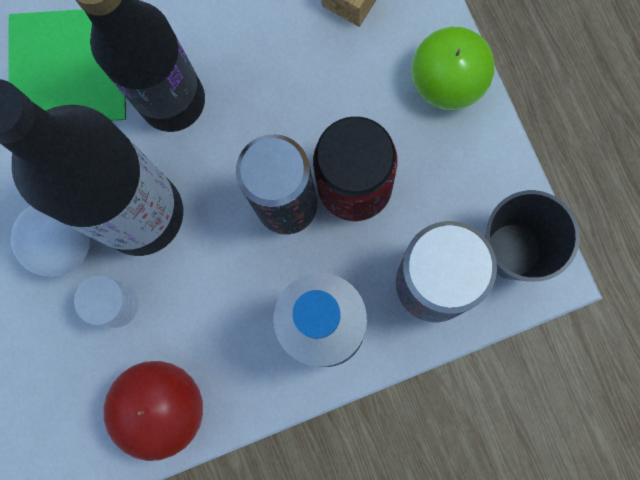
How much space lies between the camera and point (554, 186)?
61.94 inches

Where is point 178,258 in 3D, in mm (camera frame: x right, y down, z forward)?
(-122, 16, 728)

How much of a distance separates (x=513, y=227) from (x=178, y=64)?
0.307 metres

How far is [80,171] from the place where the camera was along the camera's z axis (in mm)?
517

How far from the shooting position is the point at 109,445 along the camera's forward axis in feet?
2.319

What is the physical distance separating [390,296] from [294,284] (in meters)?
0.155

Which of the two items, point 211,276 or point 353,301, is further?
point 211,276

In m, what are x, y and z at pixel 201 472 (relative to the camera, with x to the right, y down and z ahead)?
(-0.213, 0.418, 1.521)

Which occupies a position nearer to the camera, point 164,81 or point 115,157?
point 115,157

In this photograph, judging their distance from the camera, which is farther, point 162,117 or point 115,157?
point 162,117

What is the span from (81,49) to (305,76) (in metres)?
0.202

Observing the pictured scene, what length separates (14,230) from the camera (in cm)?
68.3

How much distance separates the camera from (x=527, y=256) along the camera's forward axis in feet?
2.337

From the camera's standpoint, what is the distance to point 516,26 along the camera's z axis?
1.623 meters

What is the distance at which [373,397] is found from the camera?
60.19 inches

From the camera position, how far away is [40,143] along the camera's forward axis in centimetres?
47.3

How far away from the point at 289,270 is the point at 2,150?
277 millimetres

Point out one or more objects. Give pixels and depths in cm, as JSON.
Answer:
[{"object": "can", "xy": [278, 183], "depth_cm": 59.7}]
